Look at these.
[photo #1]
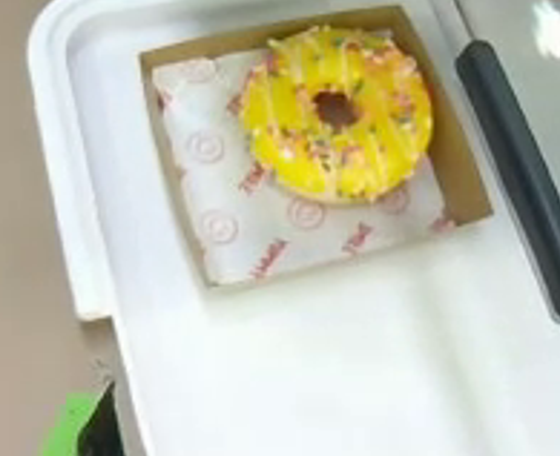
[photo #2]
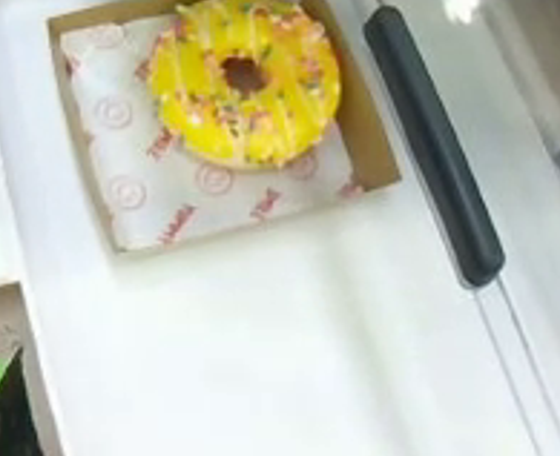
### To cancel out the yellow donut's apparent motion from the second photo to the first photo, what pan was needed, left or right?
Right.

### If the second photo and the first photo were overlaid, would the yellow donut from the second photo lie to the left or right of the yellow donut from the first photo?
Left.

